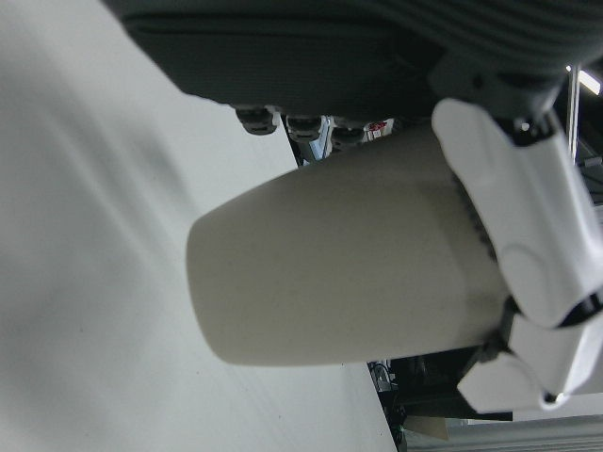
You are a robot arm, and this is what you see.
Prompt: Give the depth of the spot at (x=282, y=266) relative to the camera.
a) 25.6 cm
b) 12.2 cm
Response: b

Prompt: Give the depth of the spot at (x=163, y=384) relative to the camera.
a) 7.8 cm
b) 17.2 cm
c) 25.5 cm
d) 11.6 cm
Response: c

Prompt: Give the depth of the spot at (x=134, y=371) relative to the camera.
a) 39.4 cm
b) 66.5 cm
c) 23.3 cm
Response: c

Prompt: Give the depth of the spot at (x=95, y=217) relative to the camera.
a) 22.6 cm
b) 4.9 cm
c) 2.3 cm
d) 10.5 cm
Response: a

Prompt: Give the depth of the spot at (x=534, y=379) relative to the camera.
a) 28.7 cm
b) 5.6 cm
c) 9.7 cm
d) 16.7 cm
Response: c

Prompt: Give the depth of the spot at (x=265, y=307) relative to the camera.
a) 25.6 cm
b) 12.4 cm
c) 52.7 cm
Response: b

